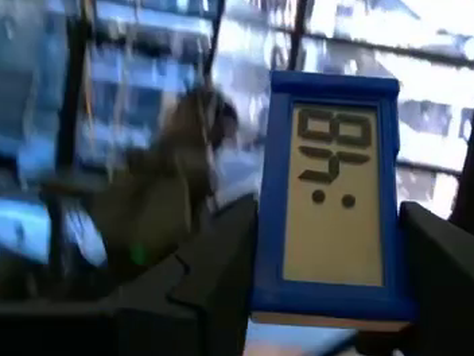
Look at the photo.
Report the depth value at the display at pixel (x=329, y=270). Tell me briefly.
It's roughly 96 mm from the lens.
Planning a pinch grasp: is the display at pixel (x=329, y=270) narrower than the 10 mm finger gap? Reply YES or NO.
NO
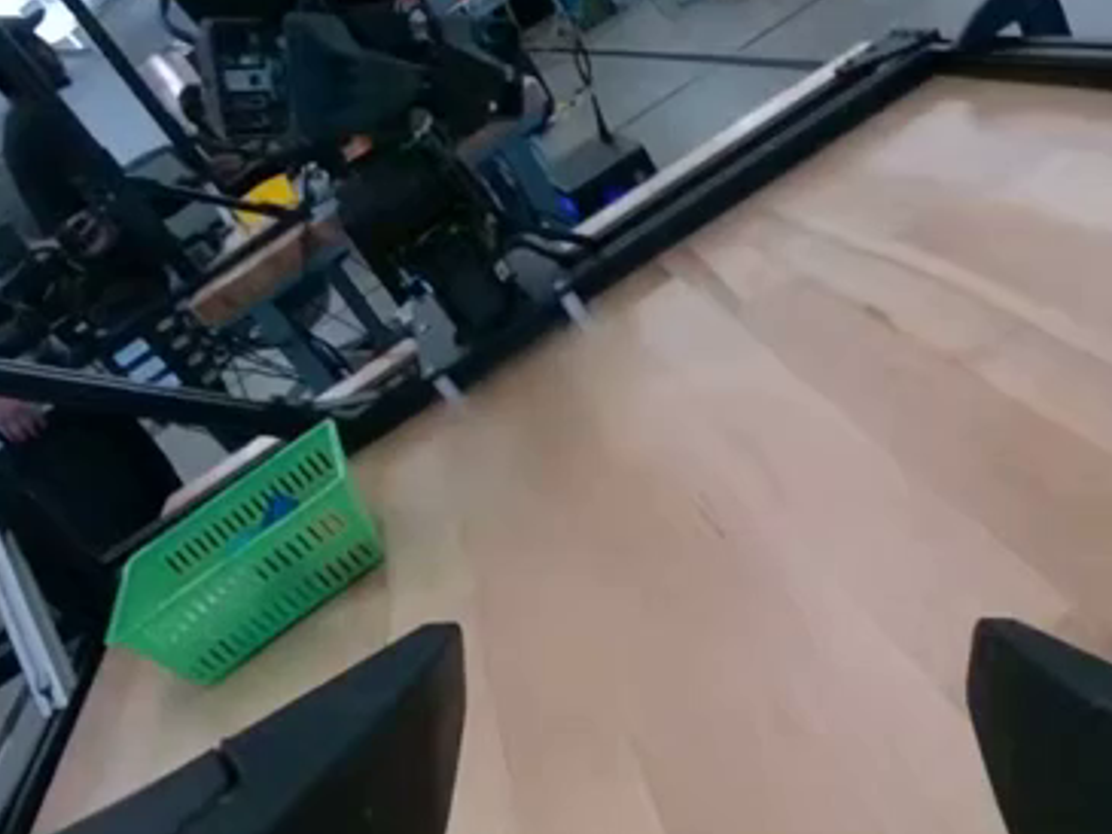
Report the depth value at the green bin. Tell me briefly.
It's roughly 520 mm from the lens.
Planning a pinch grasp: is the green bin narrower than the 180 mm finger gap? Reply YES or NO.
YES
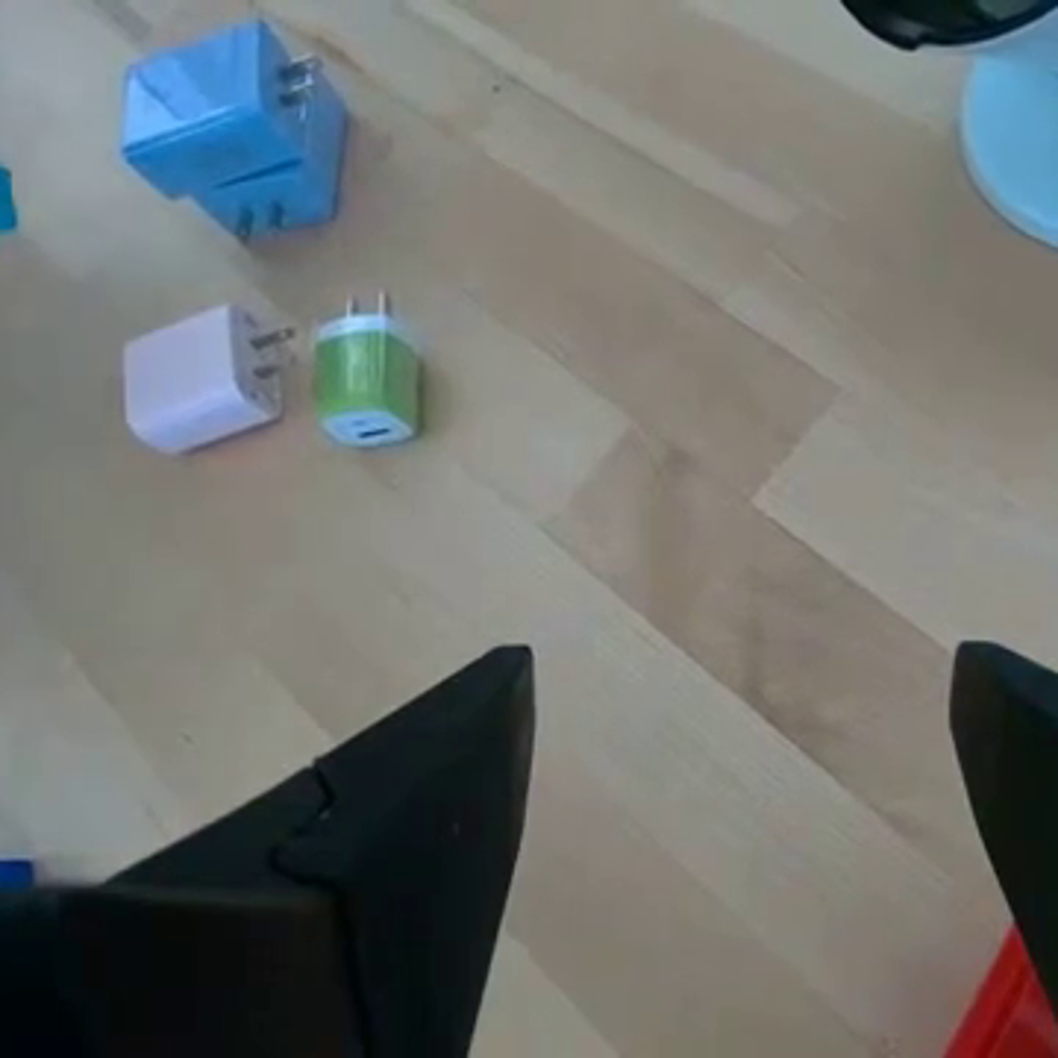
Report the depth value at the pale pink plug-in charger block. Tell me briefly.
It's roughly 324 mm from the lens.
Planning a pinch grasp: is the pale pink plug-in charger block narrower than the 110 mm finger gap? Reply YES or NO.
YES
